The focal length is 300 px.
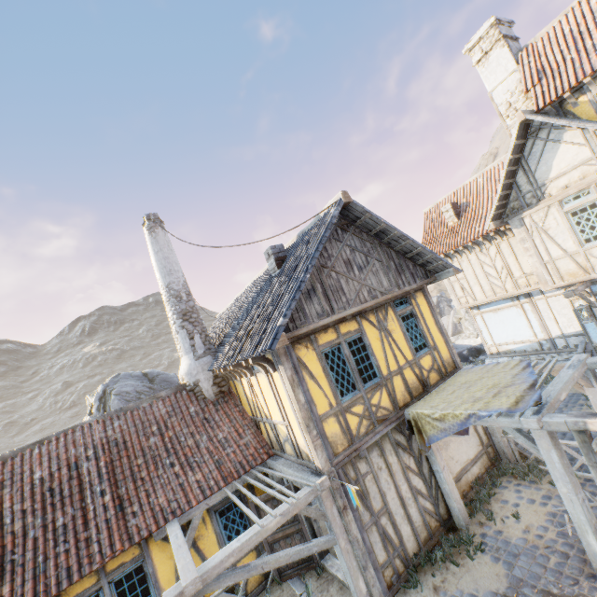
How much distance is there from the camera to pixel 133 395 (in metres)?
15.5

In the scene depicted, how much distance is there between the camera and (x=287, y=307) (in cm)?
614

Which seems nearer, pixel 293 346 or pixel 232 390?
pixel 293 346

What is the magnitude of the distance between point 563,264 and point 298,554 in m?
12.3

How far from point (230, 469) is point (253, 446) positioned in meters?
0.86

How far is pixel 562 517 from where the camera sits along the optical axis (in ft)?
21.8

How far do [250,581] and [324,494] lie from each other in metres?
4.06

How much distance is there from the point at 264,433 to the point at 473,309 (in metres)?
12.8

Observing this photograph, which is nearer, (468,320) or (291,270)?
(291,270)

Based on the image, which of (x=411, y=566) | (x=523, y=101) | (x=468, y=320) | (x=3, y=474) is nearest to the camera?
(x=411, y=566)

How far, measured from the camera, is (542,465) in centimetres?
841

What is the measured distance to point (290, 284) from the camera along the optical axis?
719 cm

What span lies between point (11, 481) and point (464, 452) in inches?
468

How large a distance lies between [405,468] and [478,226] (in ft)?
37.3

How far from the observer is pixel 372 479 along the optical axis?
6957mm

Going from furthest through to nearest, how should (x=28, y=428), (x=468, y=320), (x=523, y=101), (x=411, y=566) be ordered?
(x=28, y=428) → (x=468, y=320) → (x=523, y=101) → (x=411, y=566)

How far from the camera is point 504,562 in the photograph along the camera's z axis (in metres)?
6.18

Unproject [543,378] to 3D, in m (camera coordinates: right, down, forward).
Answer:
(5.42, 1.77, 6.61)

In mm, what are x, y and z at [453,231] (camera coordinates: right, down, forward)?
(7910, -3397, 15203)

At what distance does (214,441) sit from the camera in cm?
888

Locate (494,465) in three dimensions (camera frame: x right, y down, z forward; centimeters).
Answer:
(590, 500, 897)

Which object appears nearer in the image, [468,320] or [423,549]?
[423,549]

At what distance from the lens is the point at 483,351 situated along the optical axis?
65.0ft
